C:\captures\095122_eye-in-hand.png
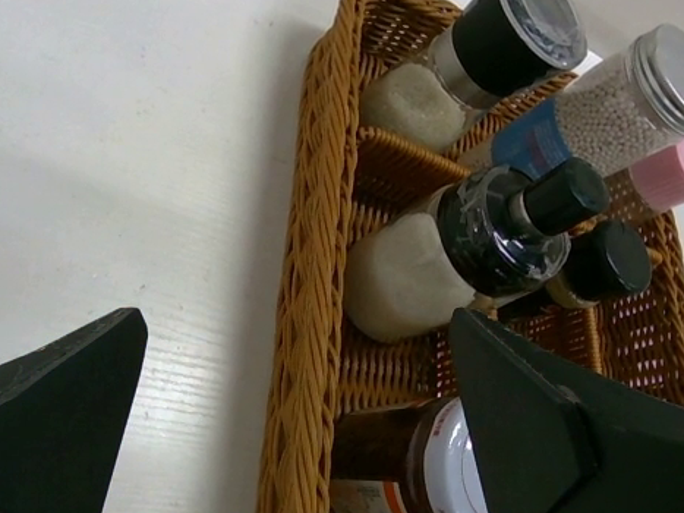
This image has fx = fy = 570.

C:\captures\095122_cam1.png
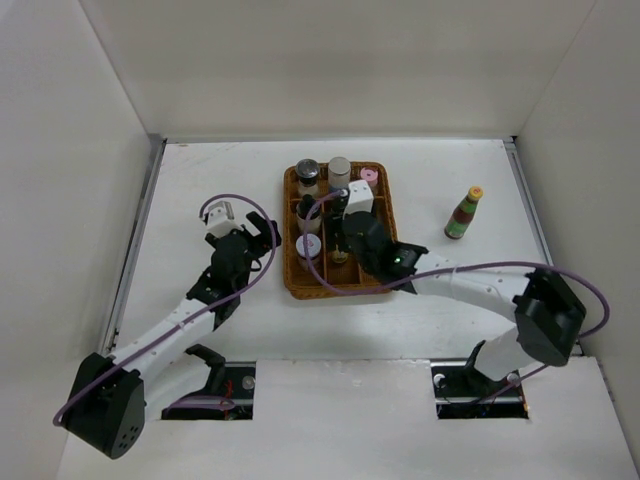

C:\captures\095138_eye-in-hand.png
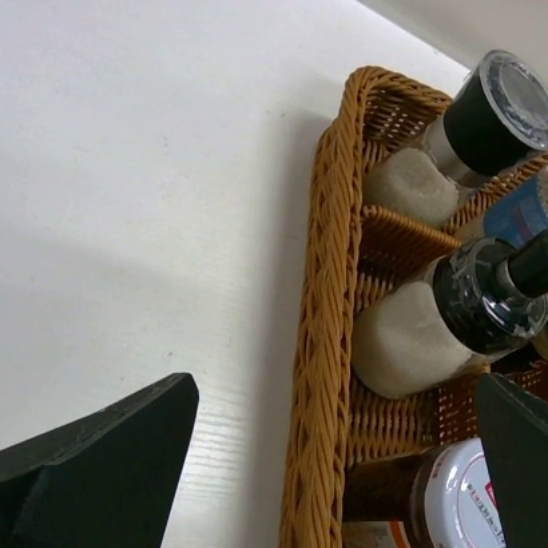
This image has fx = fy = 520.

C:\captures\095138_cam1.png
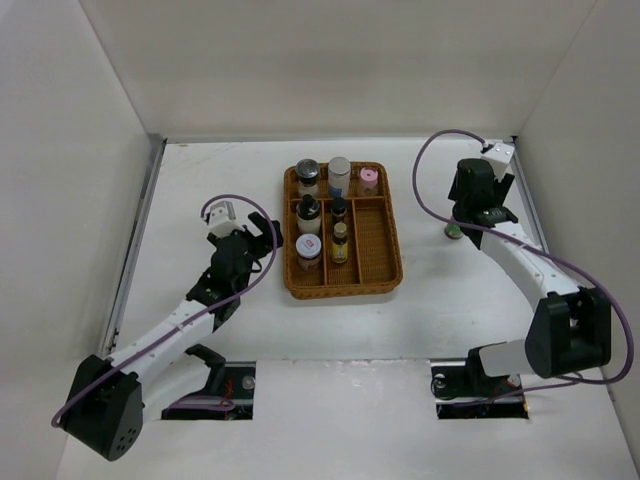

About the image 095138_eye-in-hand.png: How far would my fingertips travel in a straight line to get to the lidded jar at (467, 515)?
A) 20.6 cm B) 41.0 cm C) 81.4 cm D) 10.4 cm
D

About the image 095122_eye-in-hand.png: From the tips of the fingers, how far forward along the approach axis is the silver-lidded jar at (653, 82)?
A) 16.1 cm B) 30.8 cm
A

